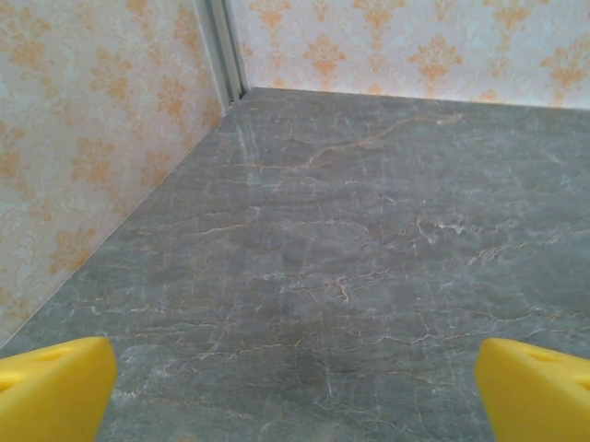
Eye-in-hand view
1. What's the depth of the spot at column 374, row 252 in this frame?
0.287 metres
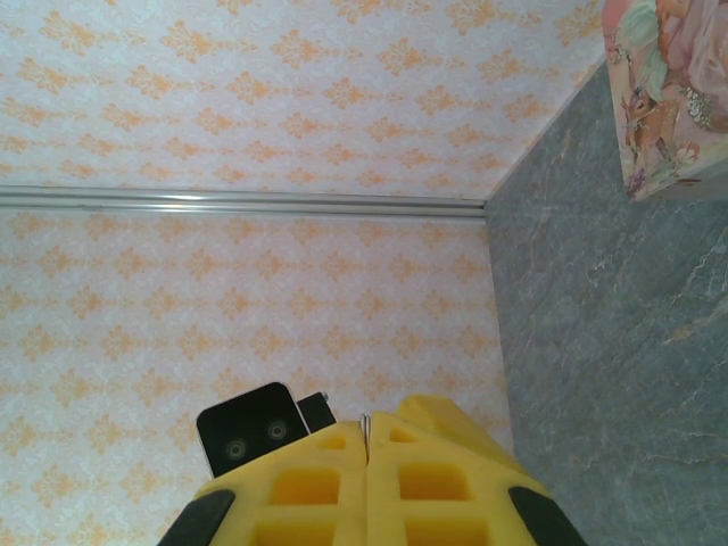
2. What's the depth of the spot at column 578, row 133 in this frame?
0.544 metres
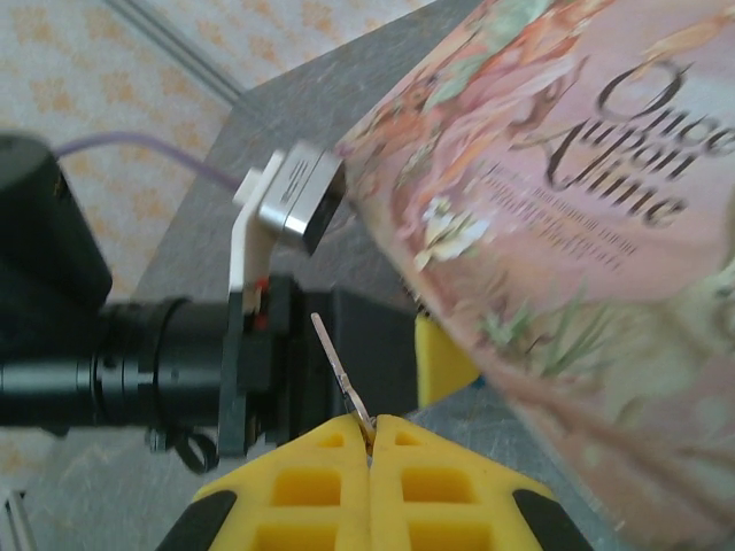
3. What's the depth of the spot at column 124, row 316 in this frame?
0.185 metres
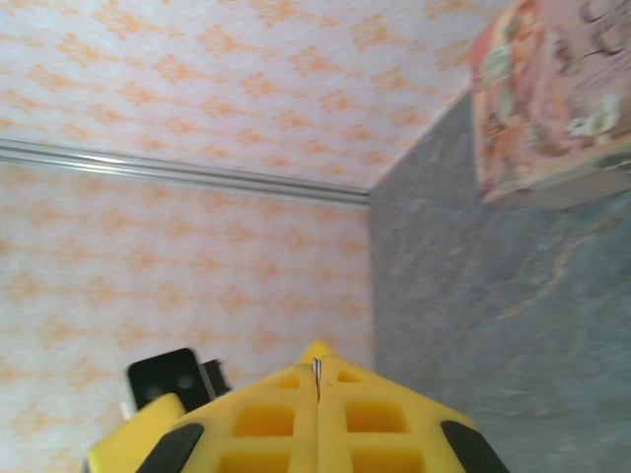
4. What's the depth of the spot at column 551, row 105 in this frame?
0.293 metres
